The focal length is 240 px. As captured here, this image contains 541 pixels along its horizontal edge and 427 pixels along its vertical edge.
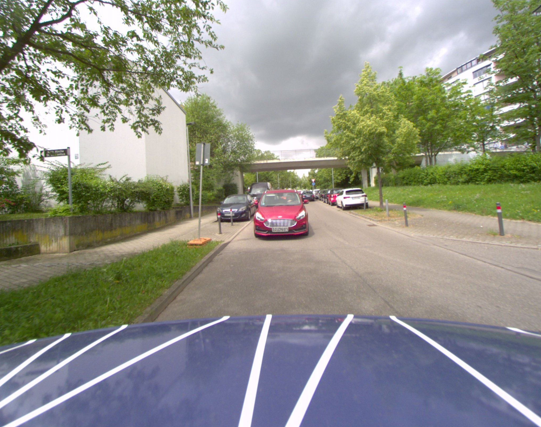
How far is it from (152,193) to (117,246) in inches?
116

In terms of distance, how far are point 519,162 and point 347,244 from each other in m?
10.9

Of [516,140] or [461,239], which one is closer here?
[461,239]

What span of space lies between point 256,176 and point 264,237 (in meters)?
49.7

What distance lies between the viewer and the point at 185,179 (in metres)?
18.5

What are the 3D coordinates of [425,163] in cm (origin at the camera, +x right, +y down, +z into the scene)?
(1375, -447, 2116)

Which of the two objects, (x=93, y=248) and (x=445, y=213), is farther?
(x=445, y=213)

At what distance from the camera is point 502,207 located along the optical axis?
964cm

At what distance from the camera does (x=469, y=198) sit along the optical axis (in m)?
12.1

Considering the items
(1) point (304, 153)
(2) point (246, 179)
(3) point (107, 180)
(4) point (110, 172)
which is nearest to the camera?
(3) point (107, 180)

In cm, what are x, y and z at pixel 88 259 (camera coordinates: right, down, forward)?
(-478, 120, 644)

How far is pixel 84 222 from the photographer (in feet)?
23.6

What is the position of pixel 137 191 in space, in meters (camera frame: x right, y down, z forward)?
(-5.28, -0.91, 9.54)

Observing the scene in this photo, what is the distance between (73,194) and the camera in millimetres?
6988

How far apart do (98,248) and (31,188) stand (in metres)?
4.59

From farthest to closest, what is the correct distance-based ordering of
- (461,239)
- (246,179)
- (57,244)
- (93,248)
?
(246,179)
(93,248)
(461,239)
(57,244)

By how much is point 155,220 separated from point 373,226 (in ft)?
32.5

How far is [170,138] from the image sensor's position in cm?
1594

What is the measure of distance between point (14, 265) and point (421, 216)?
14646 mm

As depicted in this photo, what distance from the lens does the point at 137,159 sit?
12133 mm

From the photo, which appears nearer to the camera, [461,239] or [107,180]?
[461,239]

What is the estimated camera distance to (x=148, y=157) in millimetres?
12846

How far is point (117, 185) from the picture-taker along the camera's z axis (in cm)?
942
